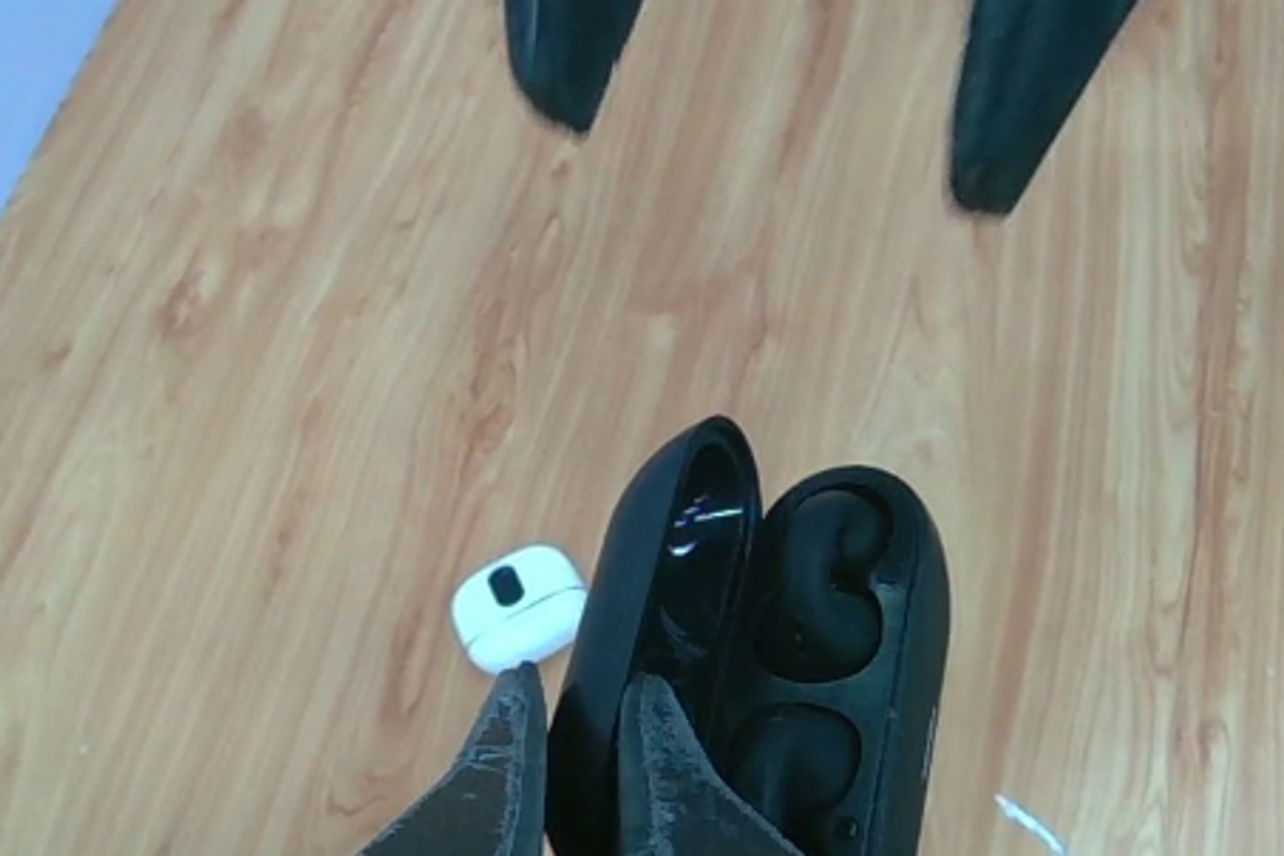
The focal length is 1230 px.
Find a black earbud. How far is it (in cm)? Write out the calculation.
Location: (814, 642)
Edges: (777, 572), (877, 601)
Span in pixels = sqrt((877 - 777)^2 + (601 - 572)^2) = 104 px
Real span: about 1.3 cm
Distance = focal length * real span / span in pixels = 1230 * 1.3 / 104 = 15.4 cm
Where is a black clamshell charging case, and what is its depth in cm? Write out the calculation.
Location: (724, 579)
Edges: (572, 655), (937, 707)
Span in pixels = sqrt((937 - 572)^2 + (707 - 655)^2) = 369 px
Real span: about 4.5 cm
Distance = focal length * real span / span in pixels = 1230 * 4.5 / 369 = 15.0 cm
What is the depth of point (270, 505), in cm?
56.5
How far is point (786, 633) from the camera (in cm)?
14.7
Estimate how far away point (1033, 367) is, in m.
0.502
